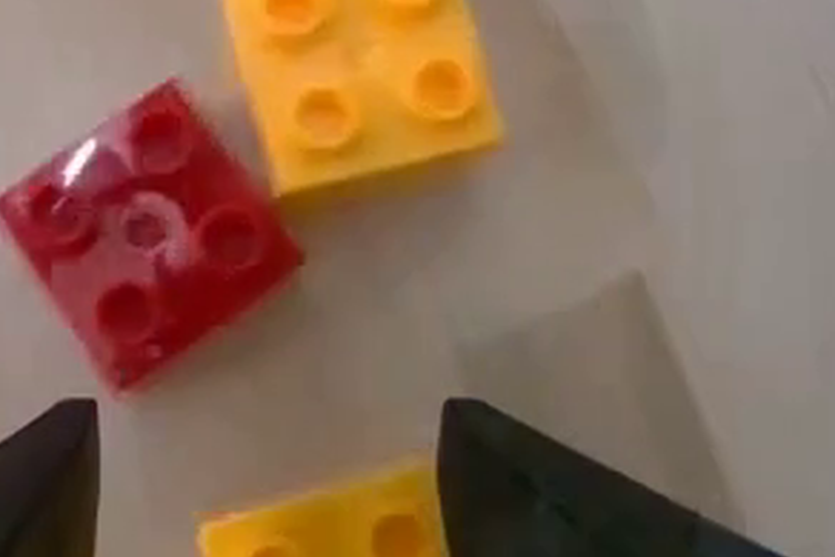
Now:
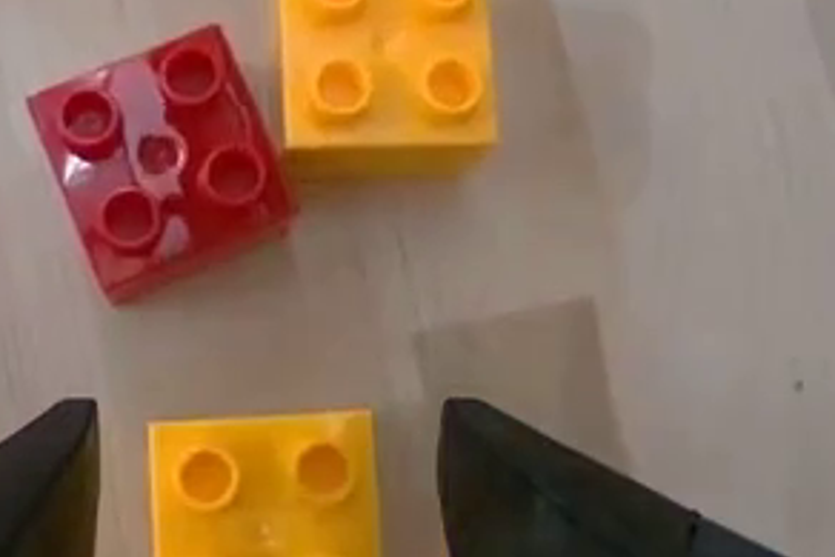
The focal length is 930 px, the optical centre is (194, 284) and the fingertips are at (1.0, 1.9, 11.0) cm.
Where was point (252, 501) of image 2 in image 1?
out of view
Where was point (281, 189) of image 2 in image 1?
[284, 241]
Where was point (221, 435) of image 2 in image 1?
[281, 523]
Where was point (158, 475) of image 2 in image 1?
out of view
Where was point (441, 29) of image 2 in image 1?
[418, 29]
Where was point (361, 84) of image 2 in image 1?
[345, 108]
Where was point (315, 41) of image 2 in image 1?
[284, 73]
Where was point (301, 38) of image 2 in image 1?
[267, 74]
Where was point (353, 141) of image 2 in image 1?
[349, 172]
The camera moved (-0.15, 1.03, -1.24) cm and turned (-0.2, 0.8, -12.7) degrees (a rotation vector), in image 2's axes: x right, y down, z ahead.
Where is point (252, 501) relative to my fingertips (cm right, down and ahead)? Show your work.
Same point in image 1: out of view, so can't triangulate
Estimated depth ≈ 12.8 cm
Right of the camera = (x - centre x) · depth / focal length = (252 - 194) · 12.8 / 930 = 0.8 cm
Down from the camera = (y - centre y) · depth / focal length = (501 - 284) · 12.8 / 930 = 3.0 cm
Offset = (right, down, depth) - fingertips = (0.8, 3.0, 12.8) - (1.0, 1.9, 11.0) = (-0.2, 1.1, 1.8) cm
Would the fingertips close on that exact spot? maybe
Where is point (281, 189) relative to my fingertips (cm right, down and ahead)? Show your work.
Same point in image 1: (284, 241)
Lens distortion: small
Corrected for the turn = (284, 241) rotated by (0.2, -0.8, 12.7) degrees = (279, 257)
Shift in y = 257 - 189 = 68 px
Pixels from centre = 257 - 284 = -27 px
Depth = (focal length · move down - pixels from centre · move ahead) / shift = (930 · 1.03 - (-27) · (-1.24)) / 68 = (957.9 - 33.48) / 68 = 924.42 / 68 = 13.6 cm
Right of the camera = (x - centre x) · depth / focal length = (281 - 194) · 13.6 / 930 = 1.3 cm
Down from the camera = (y - centre y) · depth / focal length = (189 - 284) · 13.6 / 930 = -1.4 cm
Offset = (right, down, depth) - fingertips = (1.3, -1.4, 13.6) - (1.0, 1.9, 11.0) = (0.3, -3.3, 2.6) cm
Would the fingertips close on that exact spot? no
